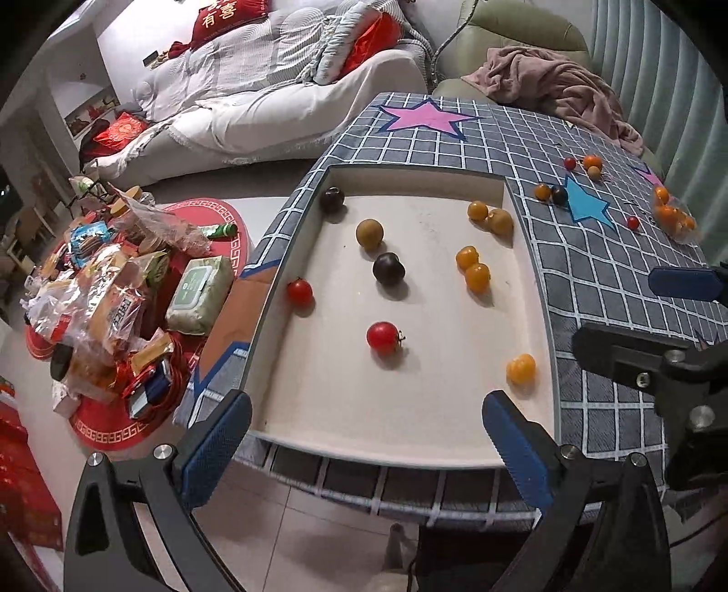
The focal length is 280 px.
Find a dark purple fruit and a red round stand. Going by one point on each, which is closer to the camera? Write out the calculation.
Dark purple fruit: at (387, 270), depth ≈ 22.3 cm
Red round stand: at (203, 212), depth ≈ 67.5 cm
Compare the depths: 22.3 < 67.5
Closer: dark purple fruit
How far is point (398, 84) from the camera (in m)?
0.737
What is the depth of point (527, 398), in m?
0.178
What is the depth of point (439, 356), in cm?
20.2
